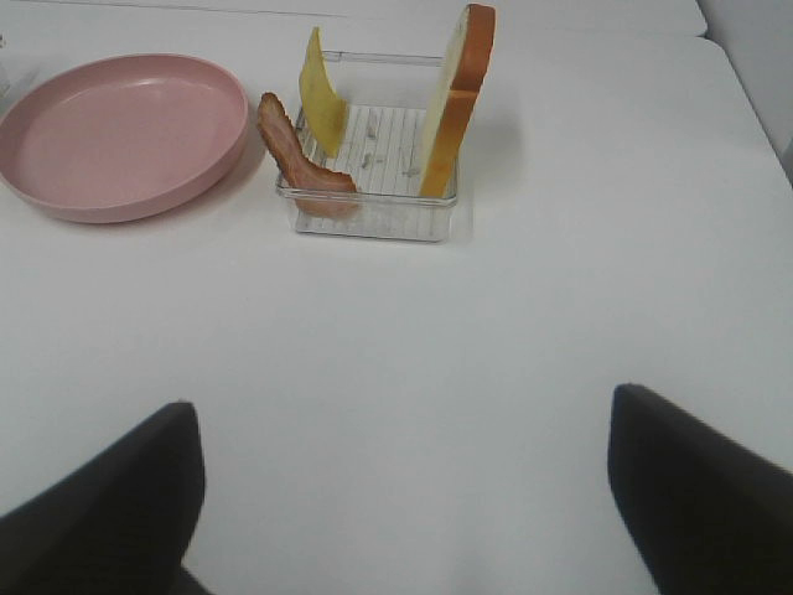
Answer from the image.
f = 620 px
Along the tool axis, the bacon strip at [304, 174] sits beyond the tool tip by 35.5 centimeters.
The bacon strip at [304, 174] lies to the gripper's left.
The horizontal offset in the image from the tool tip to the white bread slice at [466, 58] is 5.4 centimeters to the right.
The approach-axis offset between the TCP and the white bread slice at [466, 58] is 33.9 centimeters.
